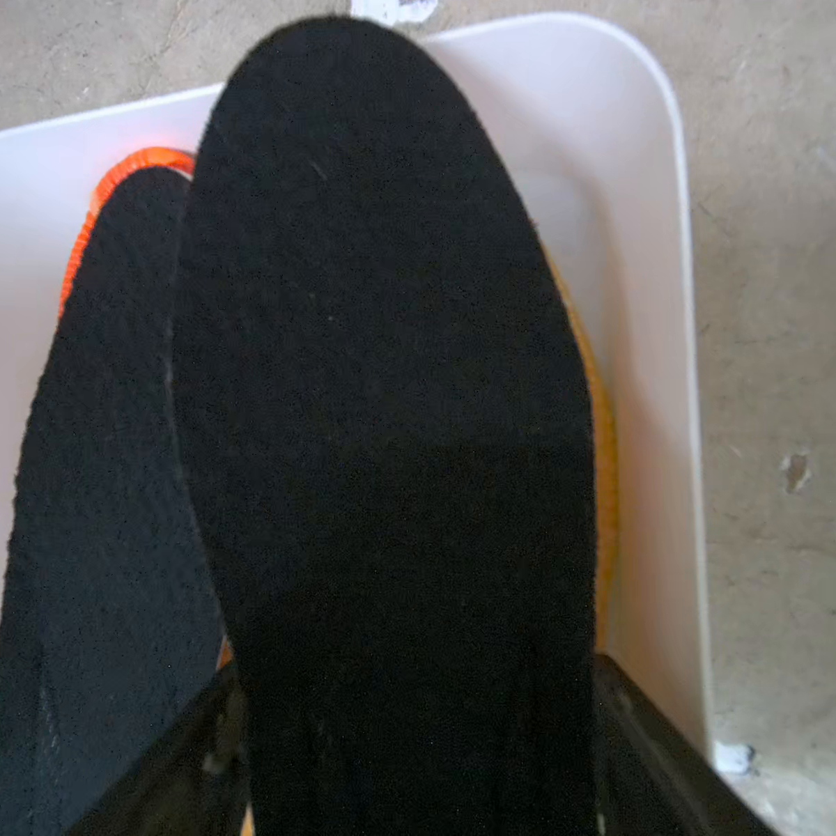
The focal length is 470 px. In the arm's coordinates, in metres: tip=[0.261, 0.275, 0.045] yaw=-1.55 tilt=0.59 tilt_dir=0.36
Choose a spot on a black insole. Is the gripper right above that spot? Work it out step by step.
Black insole: pixel (379, 362)
Spot straight below the gripper: (445, 624)
Gap right in the picture ~ -0.003 m
Gap up in the picture ~ 0.058 m
Picture right, in the arm's axes = (cos(yaw), sin(yaw)) = (cos(-1.55), sin(-1.55)) = (0.021, -1.000)
Picture up, in the arm's axes = (-sin(yaw), cos(yaw)) = (1.000, 0.021)
Move = gap right * picture right + gap up * picture up = -0.003 * (0.021, -1.000) + 0.058 * (1.000, 0.021) = (0.058, 0.004) m
Goal = tip + move = (0.261, 0.275) + (0.058, 0.004) = (0.319, 0.279) m
Length of the move = sqrt(0.058**2 + 0.004**2) = 0.058 m
Lined up (within 0.02 m)? 0.058 >= 0.02, so no
